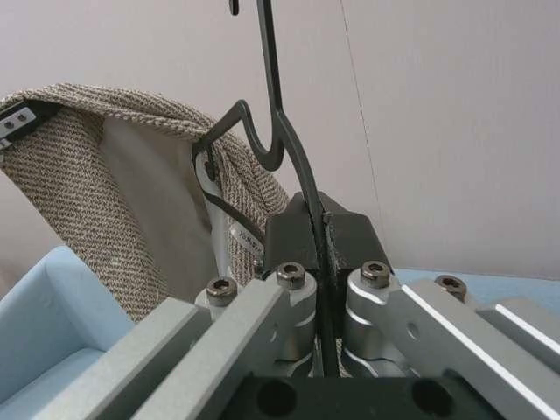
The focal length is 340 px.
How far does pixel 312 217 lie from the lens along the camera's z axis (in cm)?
15.8

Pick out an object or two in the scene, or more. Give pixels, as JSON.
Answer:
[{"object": "hanger", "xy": [273, 122]}]
